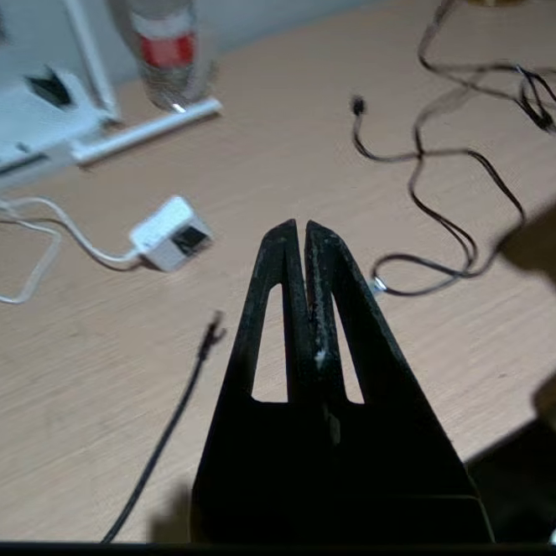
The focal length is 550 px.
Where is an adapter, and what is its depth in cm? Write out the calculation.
Location: (169, 233)
Edges: (142, 259), (196, 216)
Size in the image = √((196 - 142)² + (259 - 216)²) = 69 px
Real size ≈ 6.3 cm
Depth = focal length · real size / size in the image = 550 · 6.3 / 69 = 50.2 cm
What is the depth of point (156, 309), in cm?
49.2
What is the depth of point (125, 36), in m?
0.672
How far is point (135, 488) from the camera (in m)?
0.392
